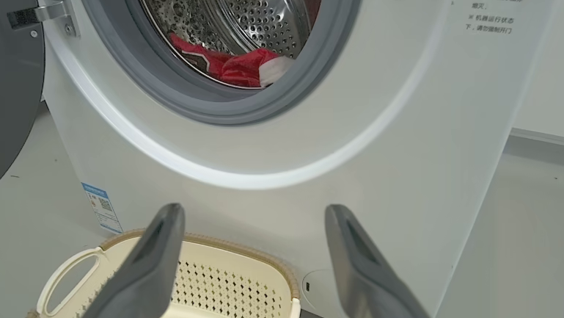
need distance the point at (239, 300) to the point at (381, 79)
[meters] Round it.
0.34 metres
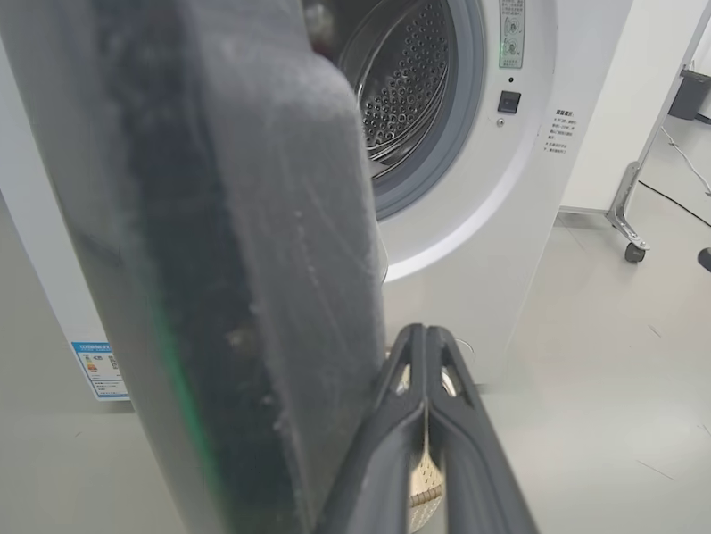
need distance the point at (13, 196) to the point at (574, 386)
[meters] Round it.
0.80 metres
